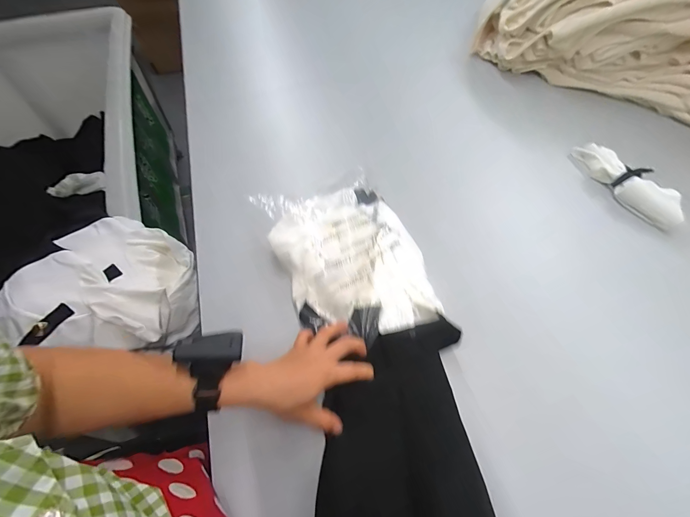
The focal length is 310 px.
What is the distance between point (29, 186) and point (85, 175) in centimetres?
44.3

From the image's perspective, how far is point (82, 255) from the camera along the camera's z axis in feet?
1.953

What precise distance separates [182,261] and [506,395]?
871 millimetres

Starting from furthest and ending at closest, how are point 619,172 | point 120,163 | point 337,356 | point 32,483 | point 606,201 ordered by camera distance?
point 120,163 → point 606,201 → point 619,172 → point 337,356 → point 32,483

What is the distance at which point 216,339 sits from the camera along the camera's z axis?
1.152 feet

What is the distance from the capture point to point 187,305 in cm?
68.7

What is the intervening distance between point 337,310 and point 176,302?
0.380 m

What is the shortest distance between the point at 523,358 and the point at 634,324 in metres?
0.249

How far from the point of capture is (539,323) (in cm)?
81.0

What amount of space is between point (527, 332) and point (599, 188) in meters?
0.393

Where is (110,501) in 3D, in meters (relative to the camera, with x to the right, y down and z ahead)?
(-0.152, 0.157, 0.197)

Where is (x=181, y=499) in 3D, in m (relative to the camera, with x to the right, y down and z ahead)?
(-0.177, 0.260, 0.330)

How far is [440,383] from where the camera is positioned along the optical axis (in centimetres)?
45.8

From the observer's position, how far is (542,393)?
76.7cm

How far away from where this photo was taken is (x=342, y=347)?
17.38 inches

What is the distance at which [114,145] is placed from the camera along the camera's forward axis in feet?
4.859

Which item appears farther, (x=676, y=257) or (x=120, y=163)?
(x=120, y=163)

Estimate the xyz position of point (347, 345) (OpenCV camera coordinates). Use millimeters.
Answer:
(4, 127, 446)

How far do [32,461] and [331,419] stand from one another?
0.307 metres

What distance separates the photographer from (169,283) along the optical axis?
0.673 m

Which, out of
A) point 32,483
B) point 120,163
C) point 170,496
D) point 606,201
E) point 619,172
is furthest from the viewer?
point 120,163

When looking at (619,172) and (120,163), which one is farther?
(120,163)

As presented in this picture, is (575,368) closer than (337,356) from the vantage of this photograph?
No
